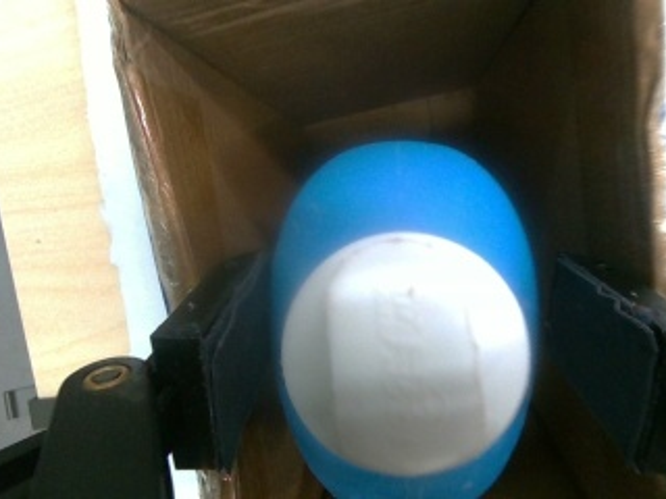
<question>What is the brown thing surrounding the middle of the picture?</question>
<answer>An open cardboard box</answer>
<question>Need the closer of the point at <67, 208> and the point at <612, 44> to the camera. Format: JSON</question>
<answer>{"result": "point at <612, 44>"}</answer>
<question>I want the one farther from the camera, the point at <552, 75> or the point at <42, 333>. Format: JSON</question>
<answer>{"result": "point at <42, 333>"}</answer>
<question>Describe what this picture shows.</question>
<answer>A rounded blue object with a white end sits between two black gripper fingers, above or inside an open cardboard box on a light wooden surface.</answer>
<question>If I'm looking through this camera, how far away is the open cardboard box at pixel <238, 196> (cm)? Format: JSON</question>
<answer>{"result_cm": 13.4}</answer>
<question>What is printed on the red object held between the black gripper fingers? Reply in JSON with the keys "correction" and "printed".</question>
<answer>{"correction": "The object between the gripper fingers is blue and white, not red.", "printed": null}</answer>
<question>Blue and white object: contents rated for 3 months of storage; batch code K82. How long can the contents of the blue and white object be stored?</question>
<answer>3 months</answer>
